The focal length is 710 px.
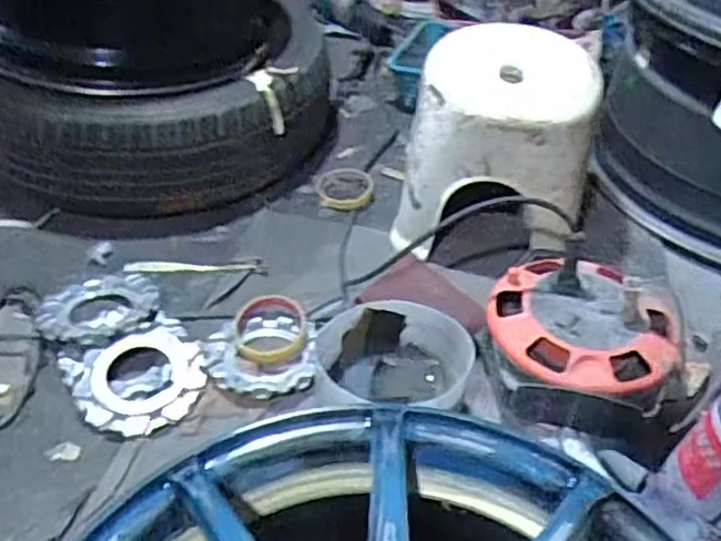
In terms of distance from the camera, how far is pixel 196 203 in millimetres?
960

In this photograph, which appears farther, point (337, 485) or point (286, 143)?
point (286, 143)

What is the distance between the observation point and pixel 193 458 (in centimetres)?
47.6

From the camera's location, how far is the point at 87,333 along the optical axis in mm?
794

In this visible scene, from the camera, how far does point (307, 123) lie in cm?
103.9

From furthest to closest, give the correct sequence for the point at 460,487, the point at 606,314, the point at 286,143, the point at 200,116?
1. the point at 286,143
2. the point at 200,116
3. the point at 606,314
4. the point at 460,487

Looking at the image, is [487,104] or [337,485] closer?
[337,485]

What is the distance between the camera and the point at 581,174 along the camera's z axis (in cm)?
84.5

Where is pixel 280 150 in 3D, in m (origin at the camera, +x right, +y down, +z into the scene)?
(-0.111, -0.167, 0.989)

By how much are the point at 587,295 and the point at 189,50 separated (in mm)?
568

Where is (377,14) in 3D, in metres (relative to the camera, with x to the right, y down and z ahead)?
(0.033, -0.490, 1.368)

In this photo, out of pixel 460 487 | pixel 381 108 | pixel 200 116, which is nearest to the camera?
pixel 460 487

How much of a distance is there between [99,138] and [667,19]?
718 millimetres

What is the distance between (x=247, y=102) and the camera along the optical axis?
92.9 cm

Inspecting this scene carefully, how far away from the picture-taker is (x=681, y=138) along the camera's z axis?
94.9cm

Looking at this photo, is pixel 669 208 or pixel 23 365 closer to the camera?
pixel 23 365

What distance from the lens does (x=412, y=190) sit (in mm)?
901

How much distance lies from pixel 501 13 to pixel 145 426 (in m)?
1.073

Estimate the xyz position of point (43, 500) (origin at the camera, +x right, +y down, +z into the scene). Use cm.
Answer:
(-29.7, 21.6, 67.0)

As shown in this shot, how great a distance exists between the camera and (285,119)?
0.982 metres

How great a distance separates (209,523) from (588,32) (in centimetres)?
99.2

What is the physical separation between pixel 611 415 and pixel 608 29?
677 mm

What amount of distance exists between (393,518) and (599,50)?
879mm
